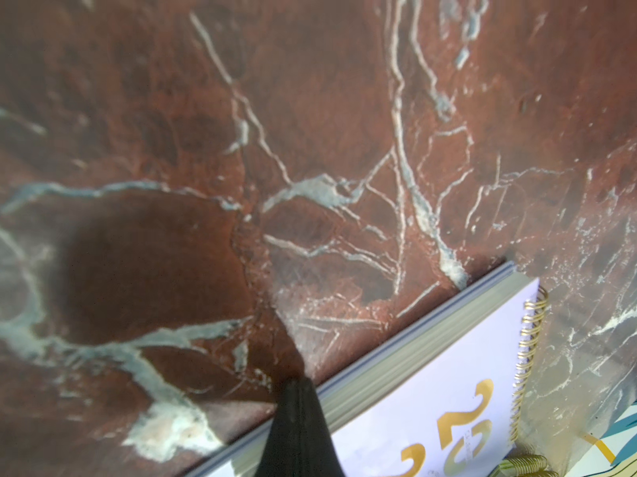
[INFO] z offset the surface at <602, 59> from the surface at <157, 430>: 3 centimetres
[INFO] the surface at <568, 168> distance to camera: 12 centimetres
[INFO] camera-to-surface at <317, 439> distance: 7 centimetres
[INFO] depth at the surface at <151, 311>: 6 centimetres
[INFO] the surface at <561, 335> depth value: 21 centimetres
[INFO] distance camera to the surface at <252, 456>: 9 centimetres
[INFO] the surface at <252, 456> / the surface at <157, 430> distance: 3 centimetres
